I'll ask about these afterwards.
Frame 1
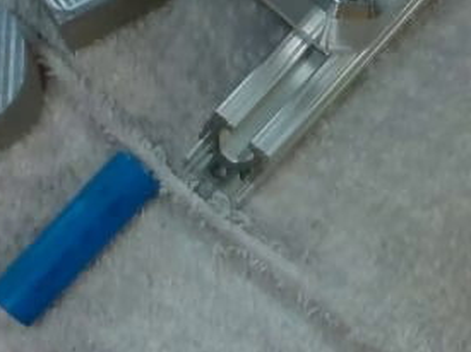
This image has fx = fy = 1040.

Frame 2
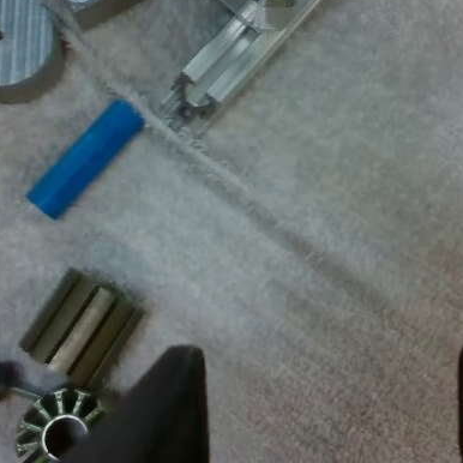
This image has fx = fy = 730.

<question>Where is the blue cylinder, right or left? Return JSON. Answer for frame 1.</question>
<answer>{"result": "left"}</answer>
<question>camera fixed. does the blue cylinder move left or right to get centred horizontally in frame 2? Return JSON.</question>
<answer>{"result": "right"}</answer>
